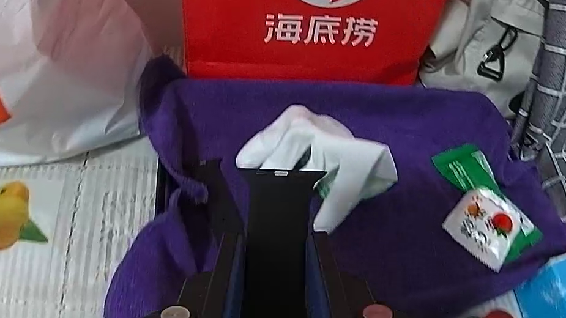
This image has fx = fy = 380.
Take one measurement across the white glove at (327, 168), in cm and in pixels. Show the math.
Real size: about 9.1 cm
Opposite edges: (272, 123), (364, 199)
Size in the image = sqrt((364 - 272)^2 + (199 - 123)^2) = 119 px
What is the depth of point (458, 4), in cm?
33.4
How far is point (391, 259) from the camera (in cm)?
26.7
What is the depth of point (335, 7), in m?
0.283
